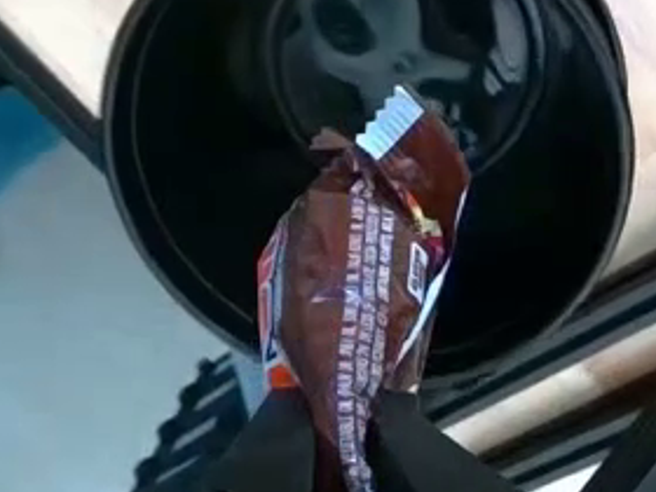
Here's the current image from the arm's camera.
| the brown candy bar at (354, 277) depth value | 10.4 centimetres |
| camera depth of the point at (48, 244) | 143.0 centimetres |
| depth to the brown wrapper at (350, 434) | 9.0 centimetres |
| closer to camera (the point at (78, 436) vs the point at (392, 230)) | the point at (392, 230) |
| the point at (155, 312) distance from viewpoint | 144.9 centimetres |
| the point at (158, 176) depth value | 24.4 centimetres |
| distance from camera to the point at (43, 401) | 165.1 centimetres |
| the point at (219, 263) depth | 25.7 centimetres |
